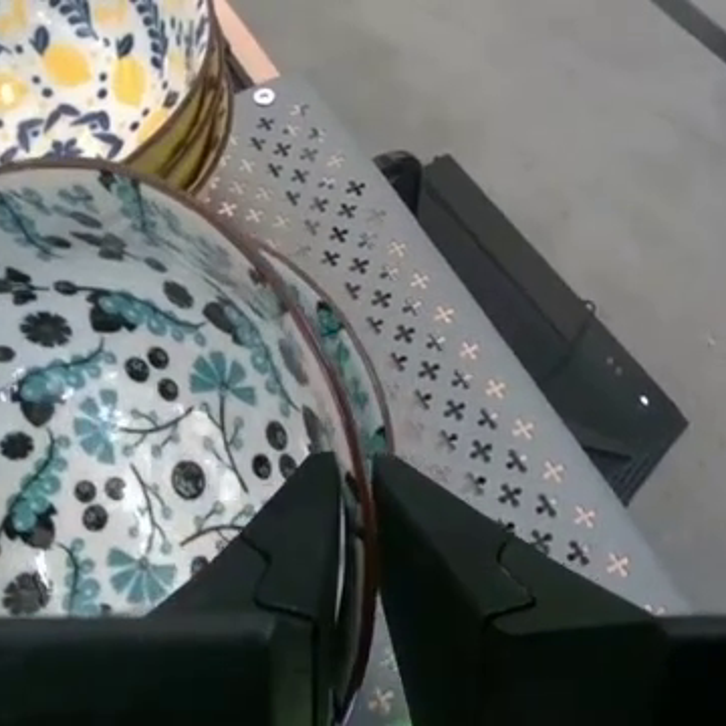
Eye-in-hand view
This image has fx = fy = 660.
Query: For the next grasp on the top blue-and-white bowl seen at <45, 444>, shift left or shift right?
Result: left
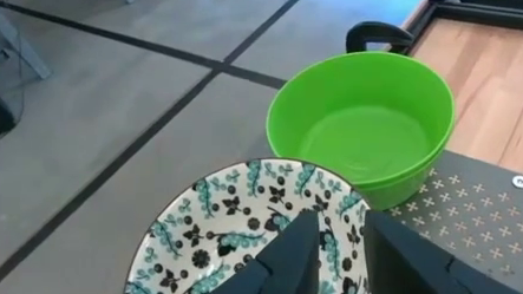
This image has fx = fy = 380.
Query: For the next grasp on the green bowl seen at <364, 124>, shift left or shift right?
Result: right
